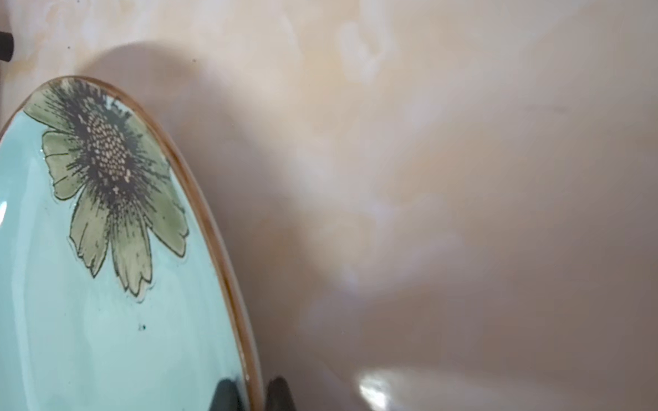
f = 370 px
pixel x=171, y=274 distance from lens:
0.117 meters
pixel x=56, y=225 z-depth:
0.148 meters
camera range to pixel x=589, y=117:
0.076 meters
